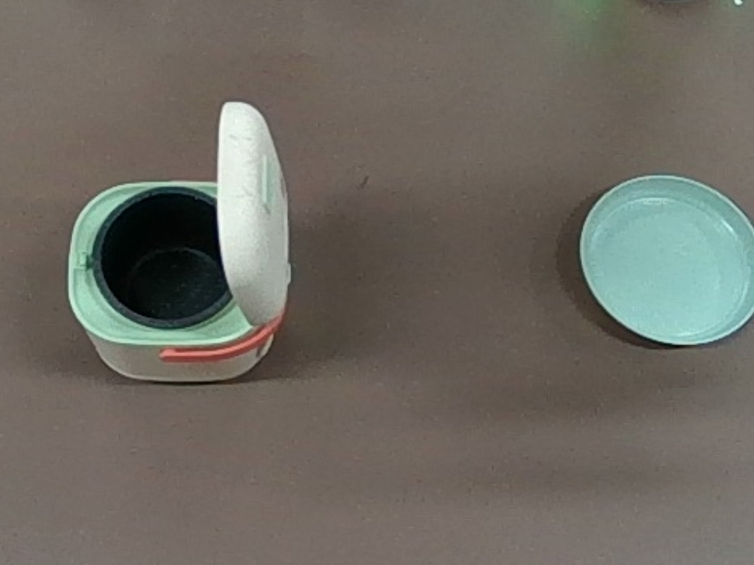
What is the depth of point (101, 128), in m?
1.230
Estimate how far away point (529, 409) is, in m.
1.095
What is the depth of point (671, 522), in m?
1.051
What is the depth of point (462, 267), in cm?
115.5
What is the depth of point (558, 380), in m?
1.108
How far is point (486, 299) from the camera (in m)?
1.143
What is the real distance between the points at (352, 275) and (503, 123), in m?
0.262
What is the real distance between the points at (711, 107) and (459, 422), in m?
0.487
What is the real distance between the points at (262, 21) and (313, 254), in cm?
30.7
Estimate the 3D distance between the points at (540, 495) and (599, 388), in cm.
13.4
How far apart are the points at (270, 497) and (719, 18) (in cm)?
79.0
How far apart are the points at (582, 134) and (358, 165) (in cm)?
26.1
